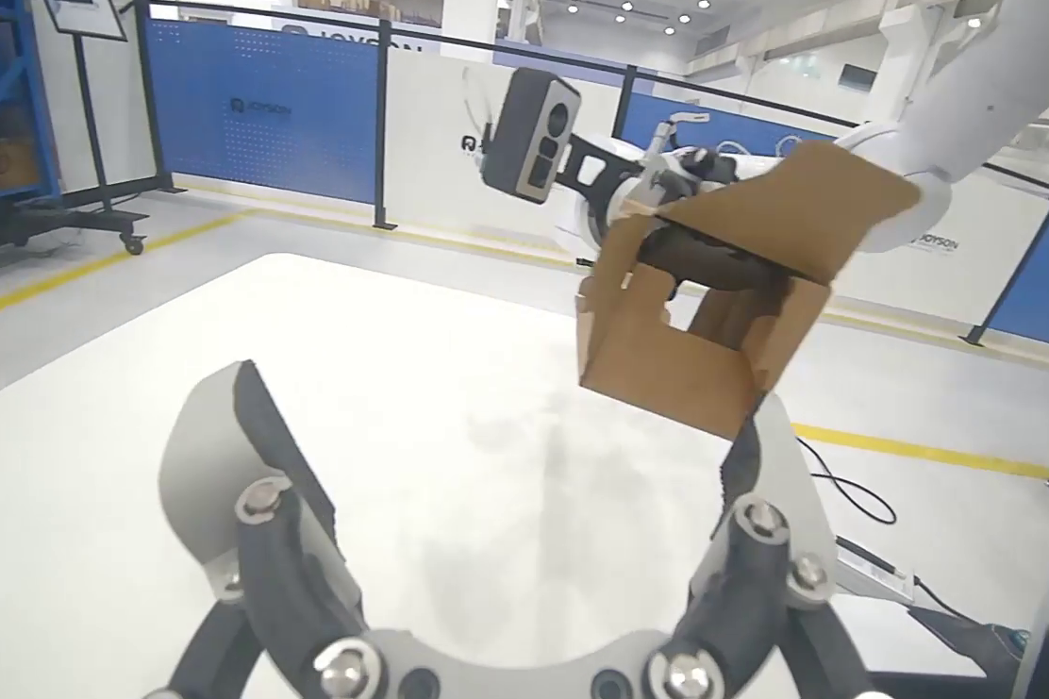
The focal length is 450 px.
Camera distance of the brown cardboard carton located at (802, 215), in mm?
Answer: 143mm
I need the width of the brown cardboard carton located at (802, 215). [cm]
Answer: 7.6cm
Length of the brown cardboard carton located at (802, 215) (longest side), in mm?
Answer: 118mm
